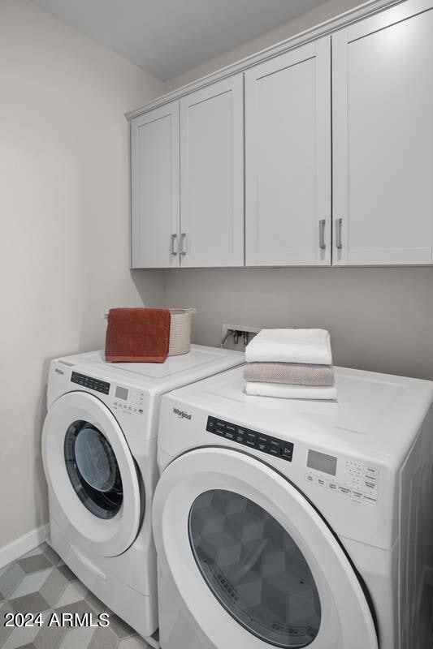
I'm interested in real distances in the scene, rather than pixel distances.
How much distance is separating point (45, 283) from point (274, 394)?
1.30m

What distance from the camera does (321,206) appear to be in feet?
4.79

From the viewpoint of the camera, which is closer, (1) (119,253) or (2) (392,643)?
(2) (392,643)

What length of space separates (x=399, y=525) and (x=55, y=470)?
57.7 inches

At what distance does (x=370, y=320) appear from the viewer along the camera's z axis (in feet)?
5.53

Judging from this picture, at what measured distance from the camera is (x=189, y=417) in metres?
1.15

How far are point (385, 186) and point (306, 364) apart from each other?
2.26ft

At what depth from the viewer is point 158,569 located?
1263mm

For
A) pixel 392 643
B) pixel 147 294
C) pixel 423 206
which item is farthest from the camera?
pixel 147 294

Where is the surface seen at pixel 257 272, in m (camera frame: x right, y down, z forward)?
(0.22, -0.29, 2.04)

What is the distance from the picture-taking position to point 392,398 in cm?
121

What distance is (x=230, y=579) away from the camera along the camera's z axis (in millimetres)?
1145

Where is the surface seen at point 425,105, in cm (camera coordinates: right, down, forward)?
(68, -72, 122)

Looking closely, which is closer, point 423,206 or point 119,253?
point 423,206

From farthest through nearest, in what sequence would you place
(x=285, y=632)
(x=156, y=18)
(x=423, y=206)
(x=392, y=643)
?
1. (x=156, y=18)
2. (x=423, y=206)
3. (x=285, y=632)
4. (x=392, y=643)

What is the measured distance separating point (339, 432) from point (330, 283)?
3.23 feet

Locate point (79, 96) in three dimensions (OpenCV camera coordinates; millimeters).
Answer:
(-714, -1189, 1936)

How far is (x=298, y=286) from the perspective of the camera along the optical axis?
1895 millimetres

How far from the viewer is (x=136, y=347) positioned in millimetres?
1755

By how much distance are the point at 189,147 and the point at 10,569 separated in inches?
86.8

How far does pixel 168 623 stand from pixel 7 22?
8.16 feet

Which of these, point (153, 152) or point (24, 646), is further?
point (153, 152)

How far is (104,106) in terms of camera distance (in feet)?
6.75
